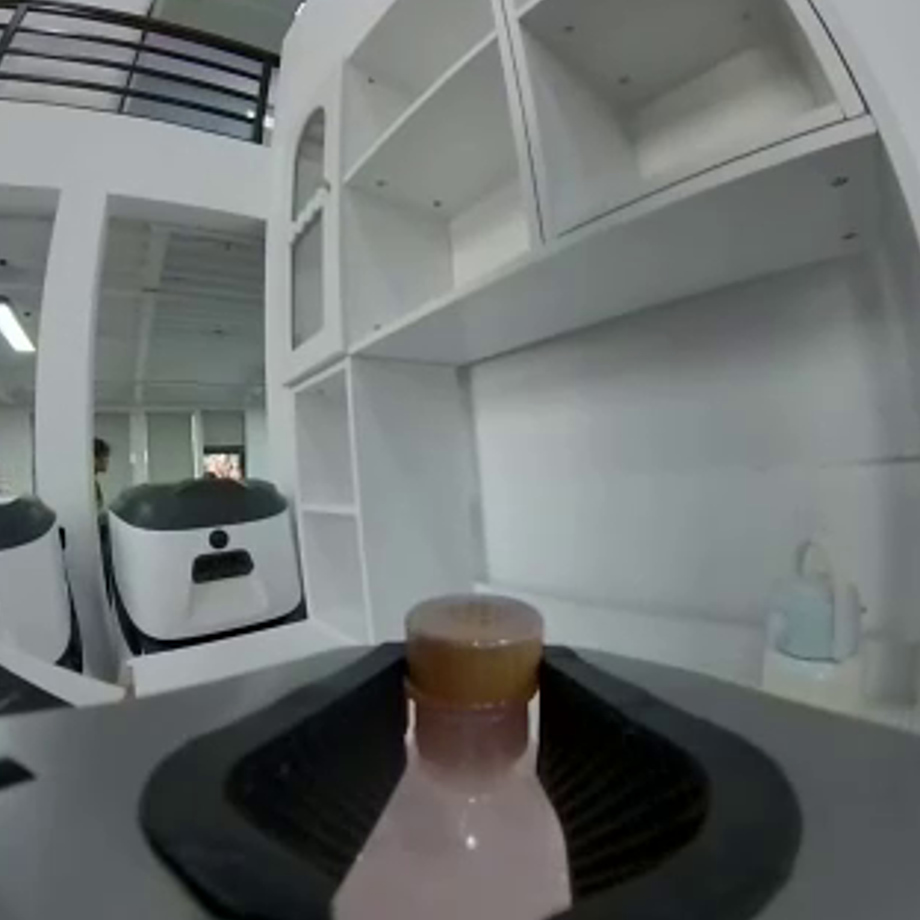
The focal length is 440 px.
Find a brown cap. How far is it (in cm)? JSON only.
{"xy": [476, 647], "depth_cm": 9.2}
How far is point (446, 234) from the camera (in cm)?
86.3
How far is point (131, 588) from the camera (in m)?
0.97
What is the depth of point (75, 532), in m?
1.36
